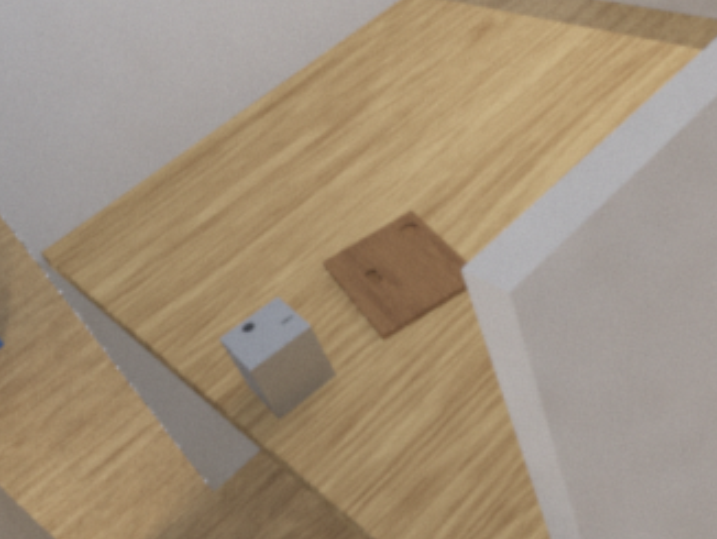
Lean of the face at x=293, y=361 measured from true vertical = 0 deg
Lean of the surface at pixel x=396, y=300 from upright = 90 deg
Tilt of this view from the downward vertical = 51 deg
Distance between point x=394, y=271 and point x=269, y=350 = 20 cm
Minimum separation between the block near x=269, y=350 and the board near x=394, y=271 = 6 cm
